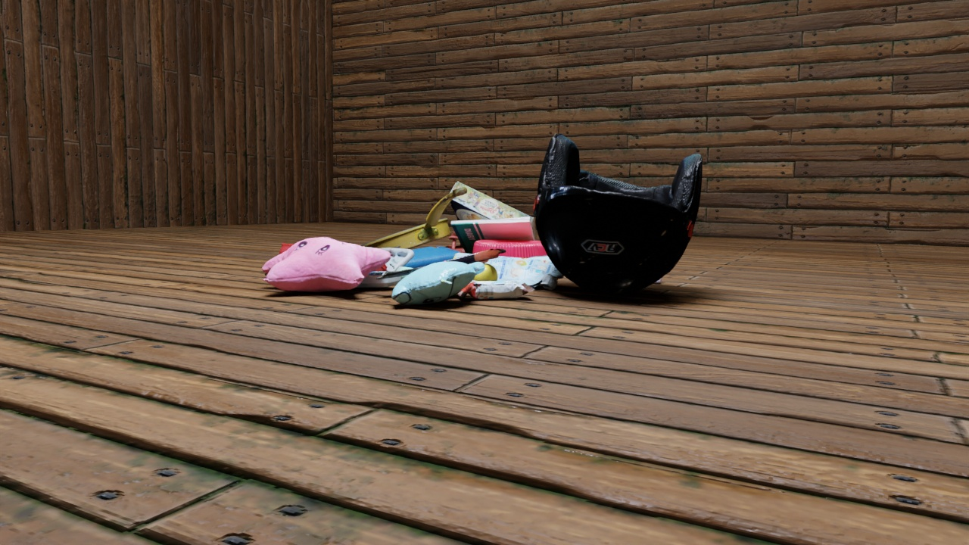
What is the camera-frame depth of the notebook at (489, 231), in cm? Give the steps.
Edges: (456, 236), (536, 231)
True span across the view ≈ 15.9 cm
Span in the image = √((536 - 456)² + (236 - 231)²) = 80 px
Focal length ≈ 690 px
Depth = focal length × true span / span in the image = 690 × 15.9 / 80 = 137.1 cm
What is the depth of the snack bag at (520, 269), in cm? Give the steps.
Edges: (495, 270), (561, 273)
True span across the view ≈ 10.8 cm
Span in the image = √((561 - 495)² + (273 - 270)²) = 66 px
Depth = focal length × true span / span in the image = 690 × 10.8 / 66 = 112.9 cm
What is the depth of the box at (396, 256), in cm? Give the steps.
Edges: (279, 251), (412, 257)
True span across the view ≈ 22.9 cm
Span in the image = √((412 - 279)² + (257 - 251)²) = 133 px
Depth = focal length × true span / span in the image = 690 × 22.9 / 133 = 118.8 cm
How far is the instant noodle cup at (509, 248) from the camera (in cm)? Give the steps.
Edges: (472, 248), (544, 249)
True span across the view ≈ 13.3 cm
Span in the image = √((544 - 472)² + (249 - 248)²) = 72 px
Depth = focal length × true span / span in the image = 690 × 13.3 / 72 = 127.5 cm
